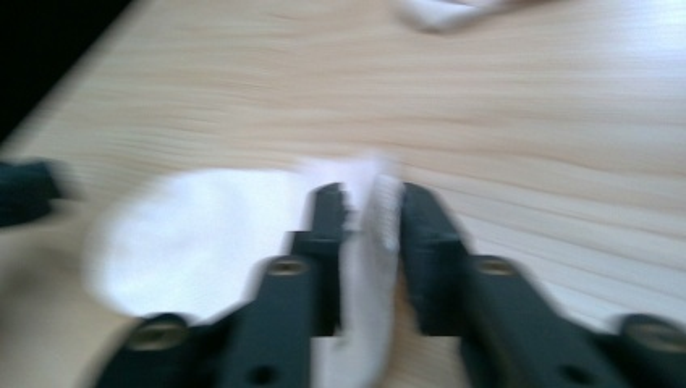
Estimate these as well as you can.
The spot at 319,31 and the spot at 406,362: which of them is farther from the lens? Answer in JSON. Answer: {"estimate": "spot at 319,31"}
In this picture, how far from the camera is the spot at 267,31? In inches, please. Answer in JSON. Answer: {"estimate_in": 10}
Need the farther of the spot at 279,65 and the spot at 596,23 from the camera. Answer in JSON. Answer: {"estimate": "spot at 279,65"}
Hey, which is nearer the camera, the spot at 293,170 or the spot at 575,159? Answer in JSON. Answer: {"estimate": "spot at 575,159"}
